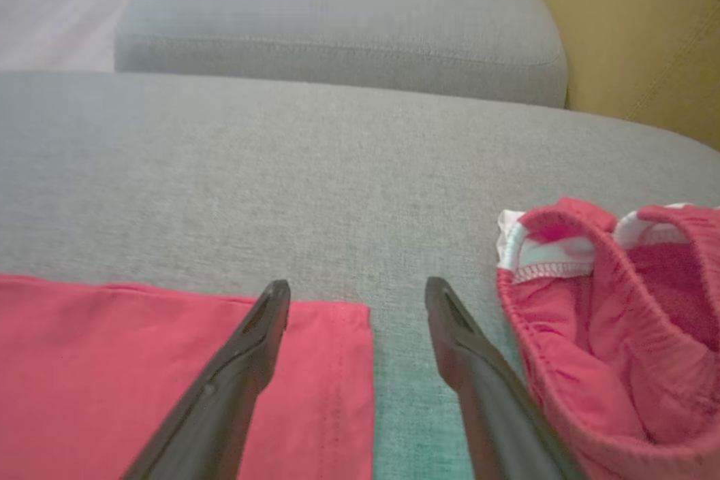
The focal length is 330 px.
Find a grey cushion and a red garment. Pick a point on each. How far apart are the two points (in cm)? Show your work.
Grey cushion: pixel (464, 43), depth ≈ 35.2 cm
Red garment: pixel (59, 365), depth ≈ 12.0 cm
Difference across the image ≈ 35.6 cm
Depth difference = 35.2 - 12.0 = 23.2 cm
Straight-line distance = √(difference across the image² + depth difference²) = √(35.6² + 23.2²) = 42.5 cm
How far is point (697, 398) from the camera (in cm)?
9.0
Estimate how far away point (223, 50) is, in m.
0.350
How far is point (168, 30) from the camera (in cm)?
34.9
